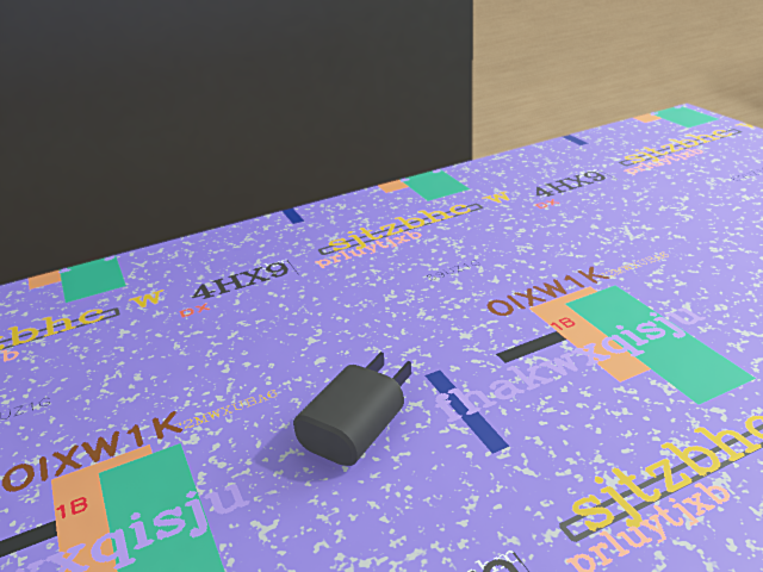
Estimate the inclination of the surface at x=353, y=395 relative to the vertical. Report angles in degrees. 90 deg
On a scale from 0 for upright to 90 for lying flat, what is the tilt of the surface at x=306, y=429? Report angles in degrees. 0 deg
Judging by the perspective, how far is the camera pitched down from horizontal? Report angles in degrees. 32 deg
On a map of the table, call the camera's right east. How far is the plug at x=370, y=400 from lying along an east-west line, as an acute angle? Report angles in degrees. 58 deg
